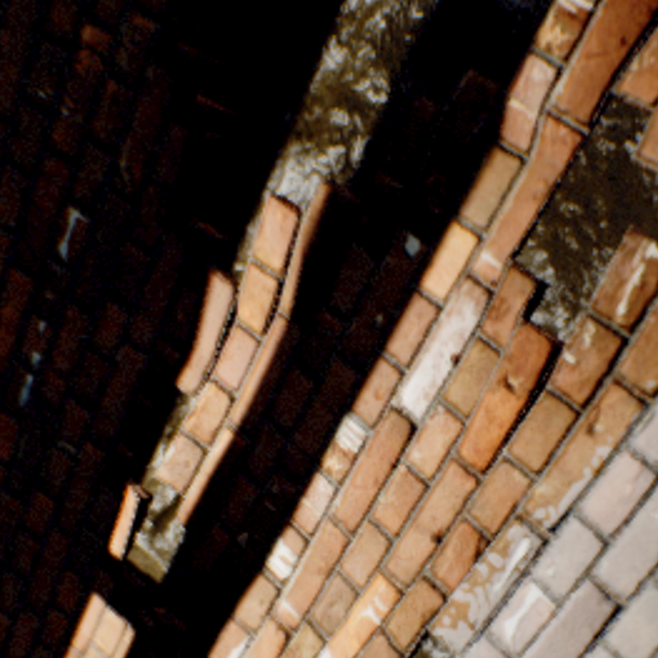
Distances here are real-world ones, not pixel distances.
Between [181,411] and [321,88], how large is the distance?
0.83 meters

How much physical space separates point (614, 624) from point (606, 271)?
0.63m

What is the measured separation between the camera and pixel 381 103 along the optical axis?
1.77m

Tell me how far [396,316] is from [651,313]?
0.54m

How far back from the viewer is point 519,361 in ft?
4.93

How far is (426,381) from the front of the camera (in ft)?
5.48

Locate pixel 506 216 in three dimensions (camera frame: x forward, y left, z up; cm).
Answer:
(159, -34, 20)

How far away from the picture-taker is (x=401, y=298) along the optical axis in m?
1.72

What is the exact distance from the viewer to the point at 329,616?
1.78m

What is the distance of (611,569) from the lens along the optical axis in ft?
4.48

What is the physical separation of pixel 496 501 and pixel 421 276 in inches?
19.2

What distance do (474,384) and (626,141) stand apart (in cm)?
50

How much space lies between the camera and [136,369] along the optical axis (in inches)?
84.4

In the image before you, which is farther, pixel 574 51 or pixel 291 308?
pixel 291 308

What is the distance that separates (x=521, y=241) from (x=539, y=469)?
43 centimetres

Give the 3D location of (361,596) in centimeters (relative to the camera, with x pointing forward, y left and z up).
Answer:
(171, -7, -60)

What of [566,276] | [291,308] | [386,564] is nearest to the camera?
[566,276]

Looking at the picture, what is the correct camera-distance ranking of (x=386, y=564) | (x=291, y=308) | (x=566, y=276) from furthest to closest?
(x=291, y=308) > (x=386, y=564) > (x=566, y=276)

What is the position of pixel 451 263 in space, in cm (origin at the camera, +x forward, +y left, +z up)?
(166, -25, 12)

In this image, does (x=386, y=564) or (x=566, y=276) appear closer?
(x=566, y=276)

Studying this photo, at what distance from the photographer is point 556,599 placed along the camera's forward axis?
143 cm

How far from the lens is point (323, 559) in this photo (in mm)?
1803
